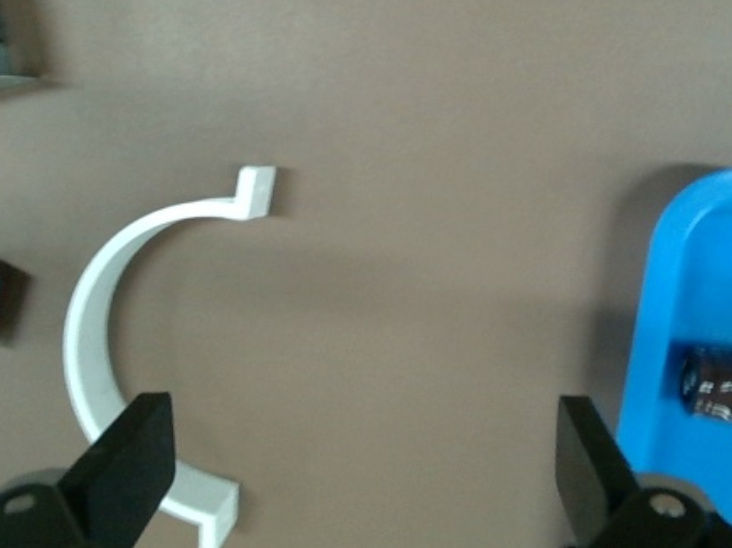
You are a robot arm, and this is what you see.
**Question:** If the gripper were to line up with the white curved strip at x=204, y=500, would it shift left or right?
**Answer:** left

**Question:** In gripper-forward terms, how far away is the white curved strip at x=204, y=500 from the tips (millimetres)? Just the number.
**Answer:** 158

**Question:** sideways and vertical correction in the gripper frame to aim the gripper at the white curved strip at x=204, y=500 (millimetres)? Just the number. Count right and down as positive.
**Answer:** (-93, 115)

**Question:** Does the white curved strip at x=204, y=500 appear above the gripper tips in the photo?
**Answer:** no

